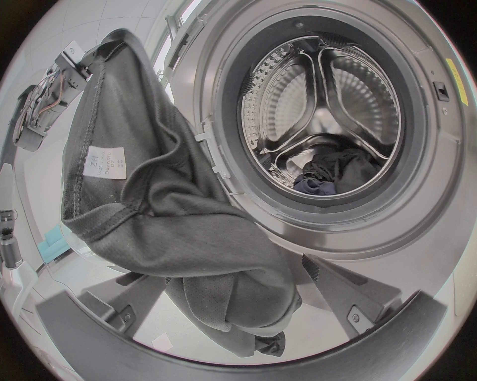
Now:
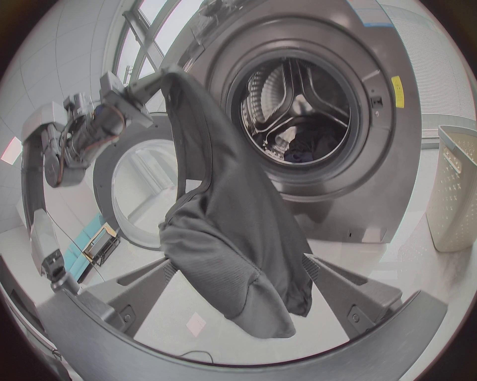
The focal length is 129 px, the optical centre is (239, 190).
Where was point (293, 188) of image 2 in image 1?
[300, 232]
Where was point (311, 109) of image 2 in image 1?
[335, 128]
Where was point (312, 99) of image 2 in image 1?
[337, 113]
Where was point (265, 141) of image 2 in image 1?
[274, 165]
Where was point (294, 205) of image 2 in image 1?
[294, 257]
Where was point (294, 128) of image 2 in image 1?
[312, 151]
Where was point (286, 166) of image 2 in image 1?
[294, 197]
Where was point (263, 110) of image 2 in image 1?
[276, 124]
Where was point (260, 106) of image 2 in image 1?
[273, 118]
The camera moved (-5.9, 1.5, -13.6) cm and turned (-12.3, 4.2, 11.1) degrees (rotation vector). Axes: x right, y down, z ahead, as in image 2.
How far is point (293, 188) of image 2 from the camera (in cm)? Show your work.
Match in image 1: (300, 232)
Lens distortion: too large to triangulate
Depth ≈ 36.4 cm
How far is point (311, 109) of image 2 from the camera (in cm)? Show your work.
Match in image 1: (335, 128)
Lens distortion: too large to triangulate
Depth ≈ 39.8 cm
